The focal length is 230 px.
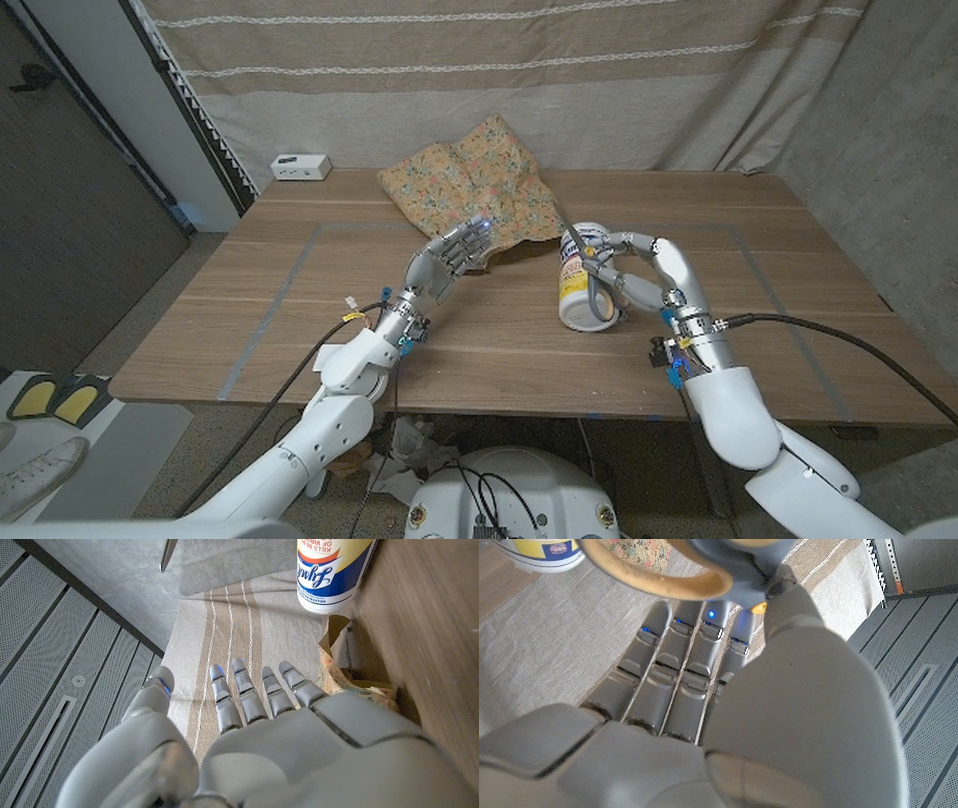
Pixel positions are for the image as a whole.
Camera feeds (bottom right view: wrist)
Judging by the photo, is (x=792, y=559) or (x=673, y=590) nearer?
(x=673, y=590)

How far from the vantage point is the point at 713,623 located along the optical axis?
0.449 feet

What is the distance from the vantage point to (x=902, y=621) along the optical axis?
6.315 feet

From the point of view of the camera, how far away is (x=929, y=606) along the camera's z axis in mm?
1877

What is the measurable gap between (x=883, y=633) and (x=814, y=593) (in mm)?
1420

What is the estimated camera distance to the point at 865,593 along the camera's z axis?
1.044m

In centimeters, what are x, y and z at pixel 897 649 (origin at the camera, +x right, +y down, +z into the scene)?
(132.0, -16.1, 175.9)

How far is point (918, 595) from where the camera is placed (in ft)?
6.596

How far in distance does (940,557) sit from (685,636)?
242.2 centimetres

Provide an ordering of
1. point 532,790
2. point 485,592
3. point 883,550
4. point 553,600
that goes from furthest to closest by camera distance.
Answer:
point 883,550 > point 553,600 > point 485,592 > point 532,790

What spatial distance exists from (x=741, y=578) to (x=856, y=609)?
3.711 feet

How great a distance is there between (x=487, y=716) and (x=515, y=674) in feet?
0.392

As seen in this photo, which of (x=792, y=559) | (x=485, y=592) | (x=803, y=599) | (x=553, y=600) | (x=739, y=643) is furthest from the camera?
(x=792, y=559)

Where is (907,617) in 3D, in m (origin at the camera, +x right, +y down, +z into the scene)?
(1.507, -0.412, 1.920)

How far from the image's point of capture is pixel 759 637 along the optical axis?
0.856 m

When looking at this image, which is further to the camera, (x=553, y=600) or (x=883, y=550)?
(x=883, y=550)

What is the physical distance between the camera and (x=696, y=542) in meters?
0.080

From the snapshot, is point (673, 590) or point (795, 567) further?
point (795, 567)

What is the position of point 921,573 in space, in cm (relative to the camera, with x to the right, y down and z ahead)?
(159.7, -72.3, 190.4)

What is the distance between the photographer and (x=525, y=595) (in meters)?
0.542

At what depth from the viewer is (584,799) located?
5.0cm

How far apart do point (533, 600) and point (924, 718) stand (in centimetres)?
183.4

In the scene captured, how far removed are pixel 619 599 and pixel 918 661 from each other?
74.08 inches
